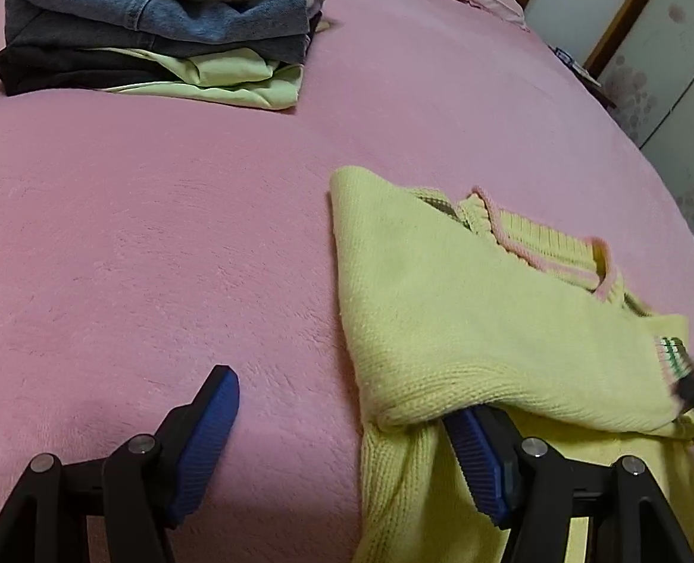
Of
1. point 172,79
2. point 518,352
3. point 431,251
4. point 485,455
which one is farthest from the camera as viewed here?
point 172,79

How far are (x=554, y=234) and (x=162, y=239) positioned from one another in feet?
0.843

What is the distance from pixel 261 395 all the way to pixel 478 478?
80 millimetres

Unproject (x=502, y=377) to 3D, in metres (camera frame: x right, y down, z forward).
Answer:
(0.051, 0.031, 0.109)

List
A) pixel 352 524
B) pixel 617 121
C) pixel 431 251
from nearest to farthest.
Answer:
pixel 352 524
pixel 431 251
pixel 617 121

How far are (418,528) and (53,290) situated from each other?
16.6cm

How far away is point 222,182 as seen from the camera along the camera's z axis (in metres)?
0.181

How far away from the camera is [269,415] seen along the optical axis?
4.79 inches

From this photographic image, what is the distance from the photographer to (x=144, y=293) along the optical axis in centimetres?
13.3

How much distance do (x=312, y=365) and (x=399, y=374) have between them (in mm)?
40

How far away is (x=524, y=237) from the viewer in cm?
22.8

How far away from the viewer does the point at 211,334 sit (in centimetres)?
13.3

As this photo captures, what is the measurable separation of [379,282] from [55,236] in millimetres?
150

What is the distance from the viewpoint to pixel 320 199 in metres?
0.194

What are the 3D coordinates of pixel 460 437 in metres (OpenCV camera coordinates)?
(0.033, 0.045, 0.096)

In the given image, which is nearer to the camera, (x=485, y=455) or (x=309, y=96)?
(x=485, y=455)

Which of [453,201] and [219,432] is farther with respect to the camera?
[453,201]

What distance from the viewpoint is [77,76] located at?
18.9 cm

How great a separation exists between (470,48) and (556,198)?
0.417 m

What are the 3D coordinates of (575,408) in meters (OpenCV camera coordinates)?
(0.095, 0.053, 0.124)

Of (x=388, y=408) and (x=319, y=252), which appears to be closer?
(x=388, y=408)

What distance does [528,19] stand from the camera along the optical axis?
133.1 centimetres

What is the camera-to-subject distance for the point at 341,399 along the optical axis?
134 millimetres
